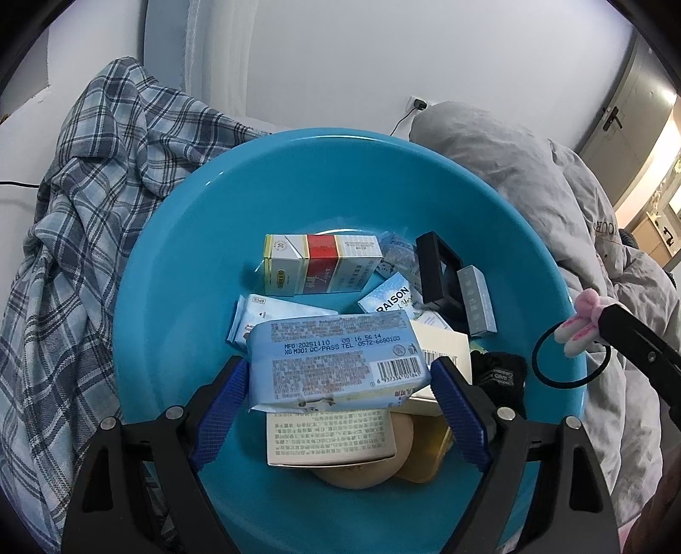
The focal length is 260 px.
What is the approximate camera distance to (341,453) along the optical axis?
98 millimetres

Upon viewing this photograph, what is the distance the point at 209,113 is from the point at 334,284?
0.27 meters

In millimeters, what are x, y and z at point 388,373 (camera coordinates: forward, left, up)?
(105, -20, -36)

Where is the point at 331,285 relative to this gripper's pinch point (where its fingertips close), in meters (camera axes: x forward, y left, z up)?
(0.090, 0.007, 0.037)

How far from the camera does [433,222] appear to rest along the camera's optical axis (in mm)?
266

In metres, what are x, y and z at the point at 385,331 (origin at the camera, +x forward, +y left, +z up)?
(0.122, -0.021, -0.021)

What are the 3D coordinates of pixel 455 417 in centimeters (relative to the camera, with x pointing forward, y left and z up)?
(8.3, -4.4, -4.9)

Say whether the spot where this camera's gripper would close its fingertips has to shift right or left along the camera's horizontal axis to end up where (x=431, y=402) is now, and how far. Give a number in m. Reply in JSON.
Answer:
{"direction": "right", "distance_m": 0.052}

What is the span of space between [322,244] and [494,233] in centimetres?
18.1

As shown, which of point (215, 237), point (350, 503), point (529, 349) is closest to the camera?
point (350, 503)

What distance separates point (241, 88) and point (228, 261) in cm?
82.6

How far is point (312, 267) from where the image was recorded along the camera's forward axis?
19.4 cm

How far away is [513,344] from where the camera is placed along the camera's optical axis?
0.21 metres

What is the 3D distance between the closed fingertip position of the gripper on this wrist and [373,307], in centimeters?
8.7

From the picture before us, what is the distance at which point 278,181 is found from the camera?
0.20m

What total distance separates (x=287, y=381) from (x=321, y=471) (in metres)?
0.09

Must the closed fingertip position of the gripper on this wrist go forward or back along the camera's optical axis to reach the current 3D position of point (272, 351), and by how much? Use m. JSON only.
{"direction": "back", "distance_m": 0.022}

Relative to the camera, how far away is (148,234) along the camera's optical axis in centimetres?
12.0

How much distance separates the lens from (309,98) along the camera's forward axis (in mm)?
982

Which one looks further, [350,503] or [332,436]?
[350,503]

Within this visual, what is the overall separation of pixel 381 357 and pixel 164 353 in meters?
0.11

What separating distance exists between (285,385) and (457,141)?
372 millimetres

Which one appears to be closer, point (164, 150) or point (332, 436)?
point (332, 436)

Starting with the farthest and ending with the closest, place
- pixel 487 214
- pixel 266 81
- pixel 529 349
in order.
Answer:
pixel 266 81 → pixel 487 214 → pixel 529 349

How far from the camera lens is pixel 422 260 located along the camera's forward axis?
0.745ft

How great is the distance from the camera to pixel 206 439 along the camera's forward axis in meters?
0.07
